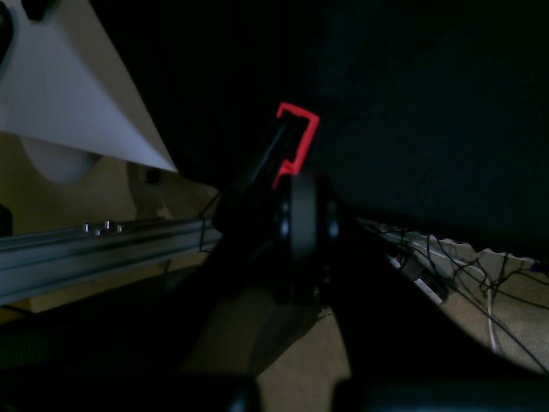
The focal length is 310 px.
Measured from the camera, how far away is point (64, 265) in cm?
43.6

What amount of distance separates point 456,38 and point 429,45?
0.045 feet

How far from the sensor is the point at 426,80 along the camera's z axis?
0.17m

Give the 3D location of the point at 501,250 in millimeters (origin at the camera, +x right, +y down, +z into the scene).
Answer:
(119, 24, 152)

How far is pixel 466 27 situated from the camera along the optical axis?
0.498ft

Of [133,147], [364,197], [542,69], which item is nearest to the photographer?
[542,69]

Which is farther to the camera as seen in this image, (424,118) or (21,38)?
(21,38)

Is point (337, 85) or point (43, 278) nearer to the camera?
point (337, 85)

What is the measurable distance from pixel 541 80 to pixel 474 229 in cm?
7.7

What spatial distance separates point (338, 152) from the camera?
20.1 cm

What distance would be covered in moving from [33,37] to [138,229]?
28.3cm

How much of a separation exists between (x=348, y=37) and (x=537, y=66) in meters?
0.10

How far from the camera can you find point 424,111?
16.8cm

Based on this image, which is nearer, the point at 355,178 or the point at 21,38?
the point at 355,178

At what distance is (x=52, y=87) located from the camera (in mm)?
401

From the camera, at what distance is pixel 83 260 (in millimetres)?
453

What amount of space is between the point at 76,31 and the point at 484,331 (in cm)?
101.3

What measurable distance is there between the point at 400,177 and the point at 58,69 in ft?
1.36

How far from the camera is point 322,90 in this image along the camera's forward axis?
20.2 centimetres

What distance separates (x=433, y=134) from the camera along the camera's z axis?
0.17 meters

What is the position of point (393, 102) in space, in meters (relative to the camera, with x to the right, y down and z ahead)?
(0.070, -0.061, 0.178)

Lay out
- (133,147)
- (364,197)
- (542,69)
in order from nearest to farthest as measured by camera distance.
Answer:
(542,69), (364,197), (133,147)

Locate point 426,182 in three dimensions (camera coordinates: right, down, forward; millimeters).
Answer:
(87, -14, 170)
